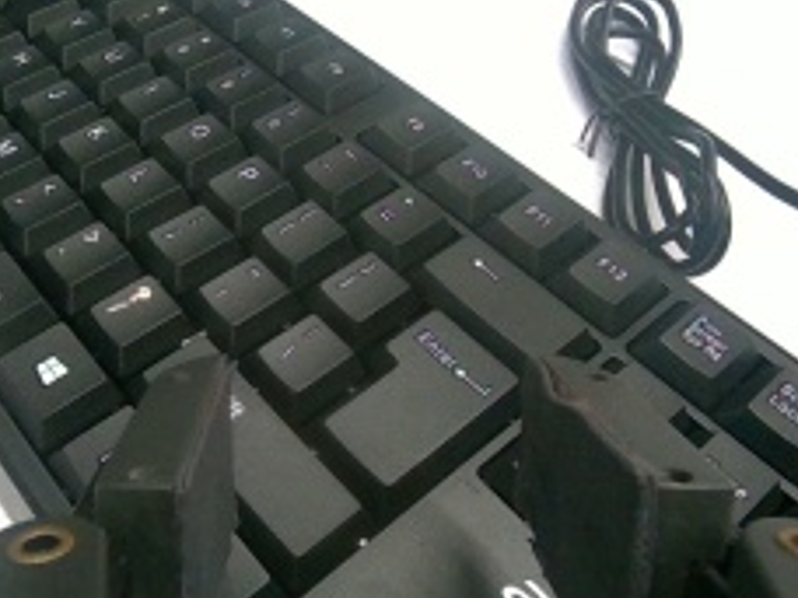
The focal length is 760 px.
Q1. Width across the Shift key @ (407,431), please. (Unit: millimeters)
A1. about 20 millimeters

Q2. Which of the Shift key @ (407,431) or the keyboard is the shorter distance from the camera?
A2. the Shift key

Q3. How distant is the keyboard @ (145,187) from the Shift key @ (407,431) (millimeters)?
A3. about 80 millimeters

